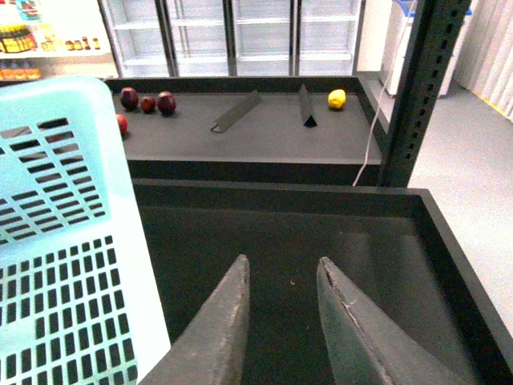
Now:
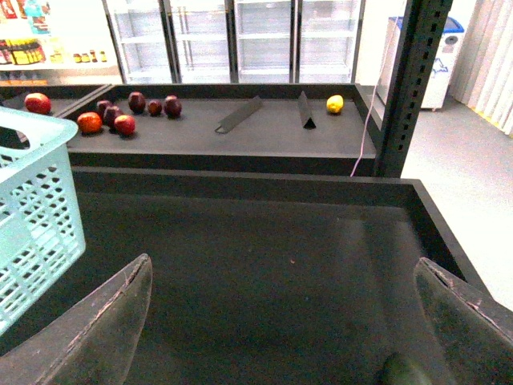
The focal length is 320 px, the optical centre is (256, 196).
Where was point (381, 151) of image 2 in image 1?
[388, 158]
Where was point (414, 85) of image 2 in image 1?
[425, 91]
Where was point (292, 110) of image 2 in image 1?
[291, 105]
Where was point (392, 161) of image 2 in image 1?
[399, 170]
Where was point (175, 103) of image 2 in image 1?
[169, 99]
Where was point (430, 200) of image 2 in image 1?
[439, 213]
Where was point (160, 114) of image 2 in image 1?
[154, 111]
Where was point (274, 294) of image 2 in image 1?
[274, 321]
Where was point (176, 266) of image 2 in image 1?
[170, 289]
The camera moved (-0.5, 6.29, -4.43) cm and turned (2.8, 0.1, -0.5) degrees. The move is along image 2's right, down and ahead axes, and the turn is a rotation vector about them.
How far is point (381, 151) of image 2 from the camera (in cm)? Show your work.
Match in image 1: (388, 158)
Lens distortion: small
Corrected for the turn = (388, 158) rotated by (-2.8, -0.1, 0.5) degrees = (387, 175)
Disparity in y = 175 - 151 = 24 px
Pixels from centre = 175 - 196 = -21 px
Depth = (focal length · move down - pixels from centre · move ahead) / disparity = (320 · 6.29 - (-21) · (-4.43)) / 24 = (2012.8 - 93.03) / 24 = 1919.77 / 24 = 80.0 cm
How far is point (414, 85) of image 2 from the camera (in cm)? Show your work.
Match in image 1: (425, 91)
Lens distortion: small
Corrected for the turn = (425, 91) rotated by (-2.8, -0.1, 0.5) degrees = (423, 110)
Disparity in y = 110 - 85 = 25 px
Pixels from centre = 110 - 196 = -86 px
Depth = (focal length · move down - pixels from centre · move ahead) / disparity = (320 · 6.29 - (-86) · (-4.43)) / 25 = (2012.8 - 380.98) / 25 = 1631.82 / 25 = 65.3 cm
